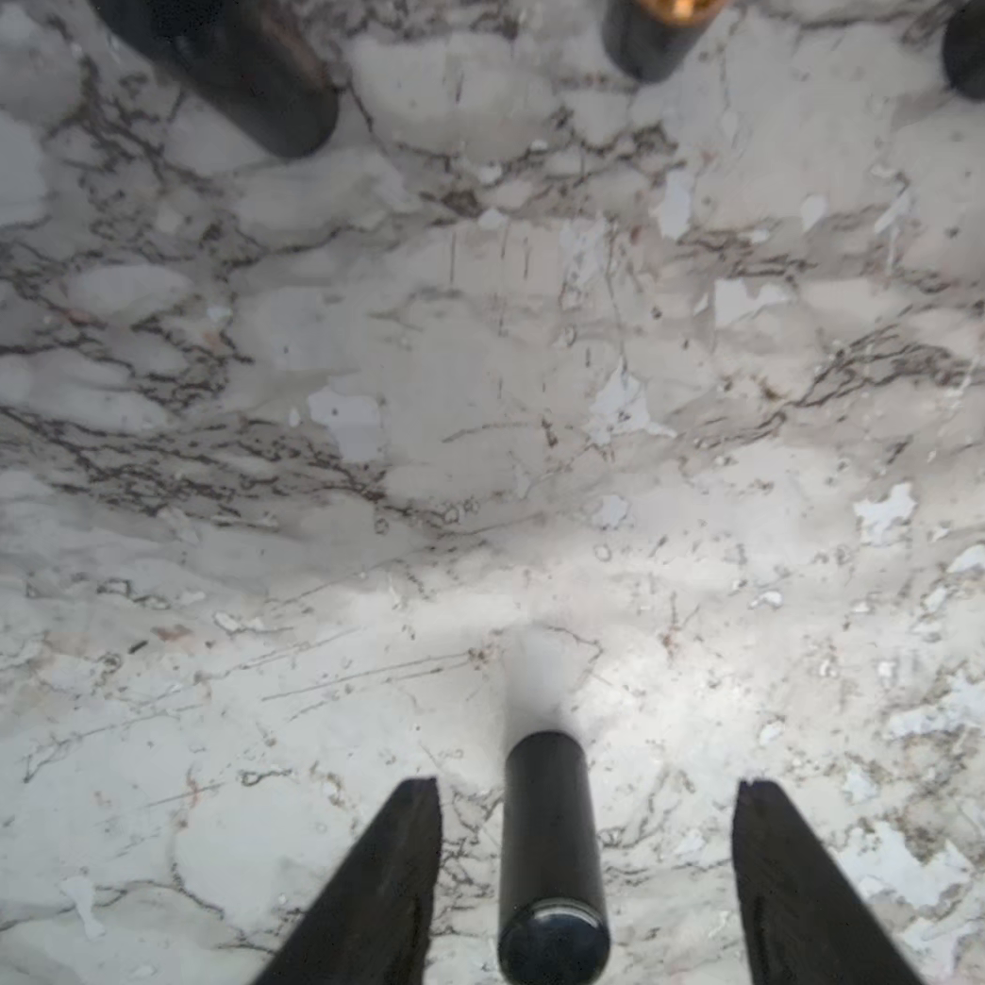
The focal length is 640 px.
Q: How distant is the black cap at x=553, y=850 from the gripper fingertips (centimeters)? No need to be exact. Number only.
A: 3
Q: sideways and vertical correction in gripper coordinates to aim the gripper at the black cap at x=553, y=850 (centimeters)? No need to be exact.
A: left 1, down 3
